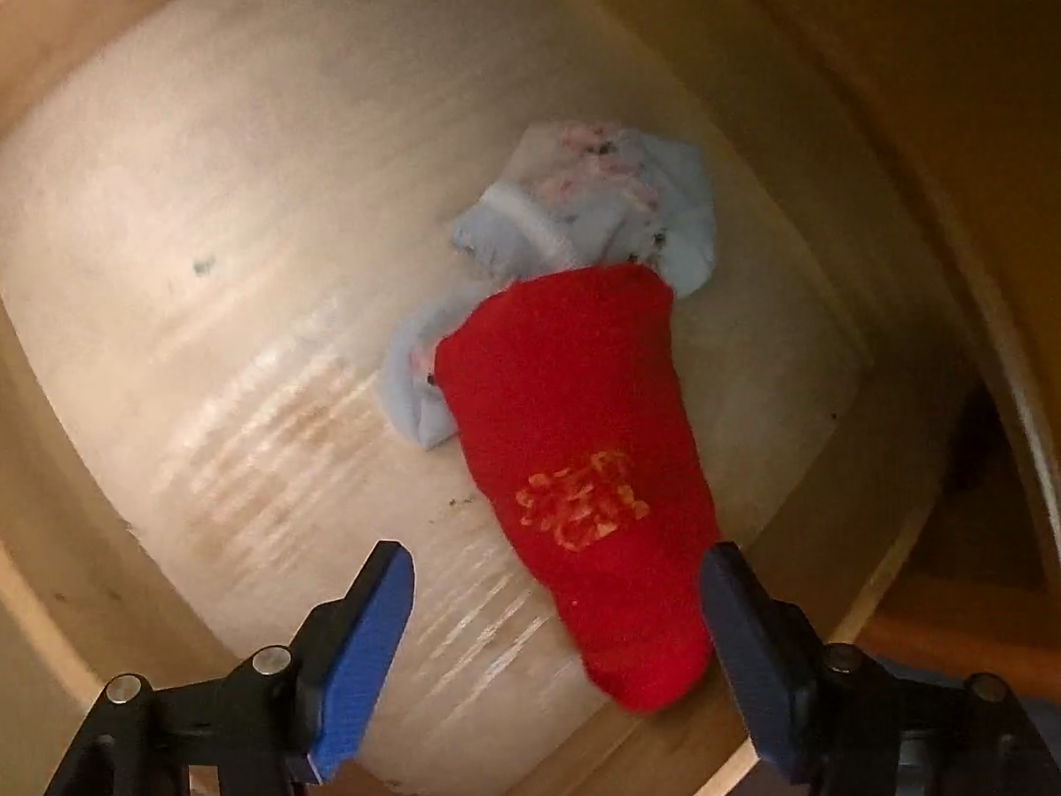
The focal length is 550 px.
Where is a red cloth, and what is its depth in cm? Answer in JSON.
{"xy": [561, 389], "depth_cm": 15.6}
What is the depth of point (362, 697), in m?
0.078
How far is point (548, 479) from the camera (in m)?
0.156
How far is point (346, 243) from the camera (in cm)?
17.4
